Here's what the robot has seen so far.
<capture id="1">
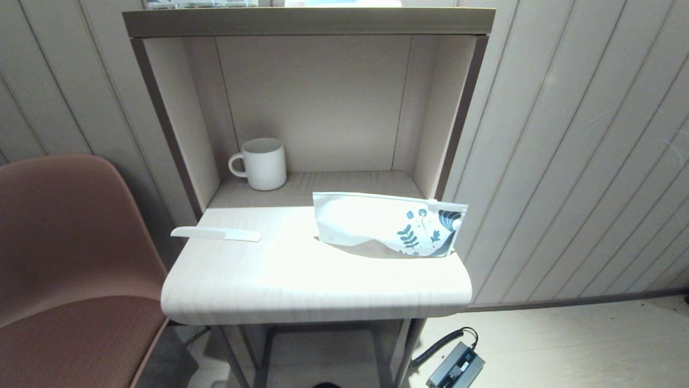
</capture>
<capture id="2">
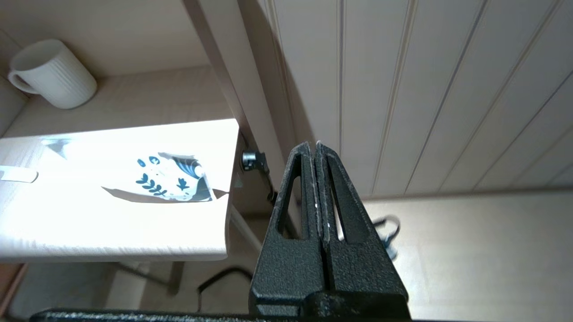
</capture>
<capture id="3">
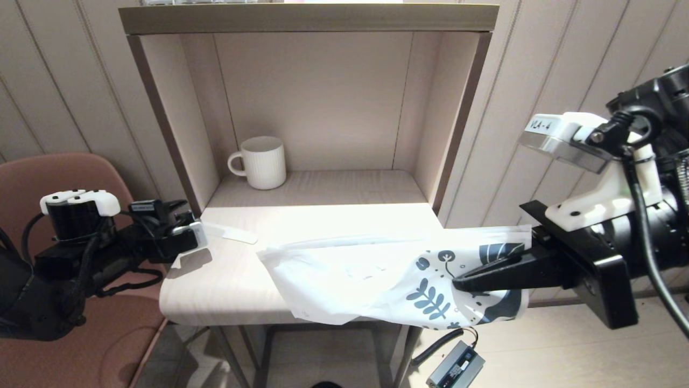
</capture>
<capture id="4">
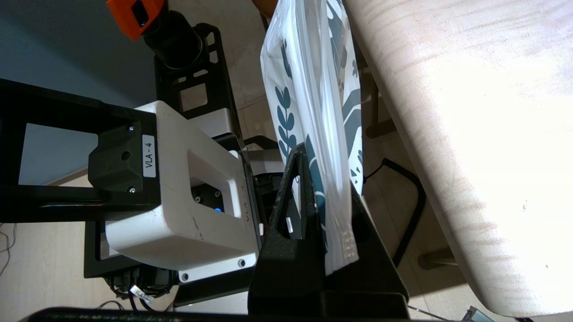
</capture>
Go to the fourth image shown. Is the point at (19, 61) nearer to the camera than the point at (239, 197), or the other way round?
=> point at (239, 197)
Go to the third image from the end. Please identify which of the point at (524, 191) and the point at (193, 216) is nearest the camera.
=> point at (193, 216)
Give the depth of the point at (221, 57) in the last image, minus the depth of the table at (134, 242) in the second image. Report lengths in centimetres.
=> 20.1
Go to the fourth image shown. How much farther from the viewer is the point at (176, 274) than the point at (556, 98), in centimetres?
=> 24.3
